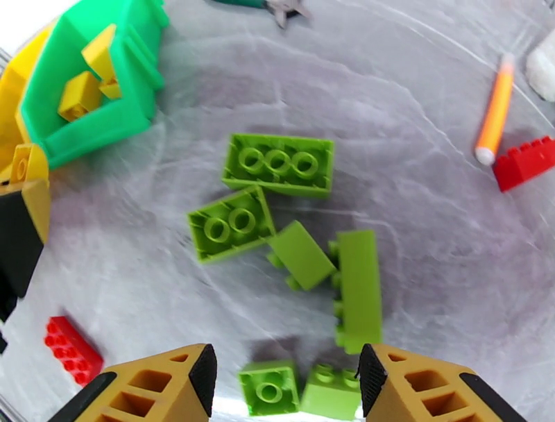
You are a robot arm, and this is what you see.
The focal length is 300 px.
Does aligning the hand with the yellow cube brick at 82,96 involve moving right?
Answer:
no
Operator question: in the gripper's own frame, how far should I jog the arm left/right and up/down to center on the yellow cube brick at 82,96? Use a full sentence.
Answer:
The sideways and vertical offset from the gripper's axis to the yellow cube brick at 82,96 is 18.2cm to the left and 8.8cm up.
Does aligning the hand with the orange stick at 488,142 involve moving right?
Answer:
yes
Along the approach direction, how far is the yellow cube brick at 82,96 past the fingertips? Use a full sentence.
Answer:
The along-axis distance from the fingertips to the yellow cube brick at 82,96 works out to 16.2cm.
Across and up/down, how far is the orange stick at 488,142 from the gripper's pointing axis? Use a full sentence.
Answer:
Aligning the claw with the orange stick at 488,142 in gripper coordinates takes 14.1cm to the right and 5.5cm up.
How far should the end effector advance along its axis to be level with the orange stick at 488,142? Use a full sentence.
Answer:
The fingertips would come level with the orange stick at 488,142 after a forward move of 10.8cm.
